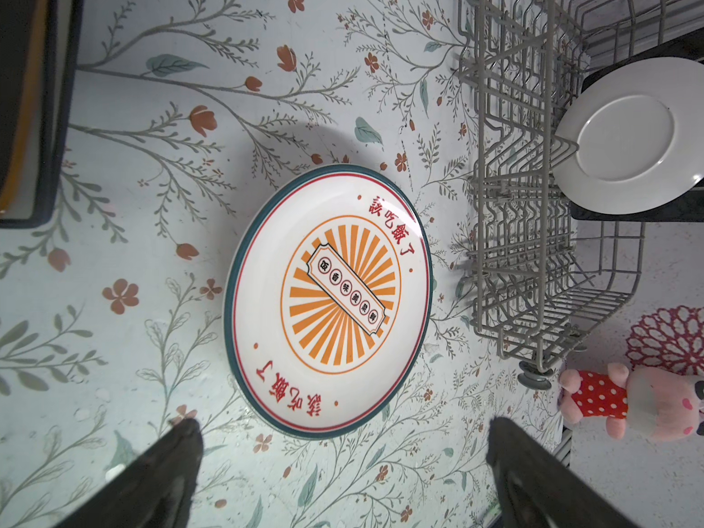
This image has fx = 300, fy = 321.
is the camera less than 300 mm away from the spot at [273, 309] Yes.
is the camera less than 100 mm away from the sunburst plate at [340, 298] No.
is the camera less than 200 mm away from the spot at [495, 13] No.
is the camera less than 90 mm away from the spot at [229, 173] No.
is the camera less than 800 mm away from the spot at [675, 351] Yes.
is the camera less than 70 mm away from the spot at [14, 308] No.
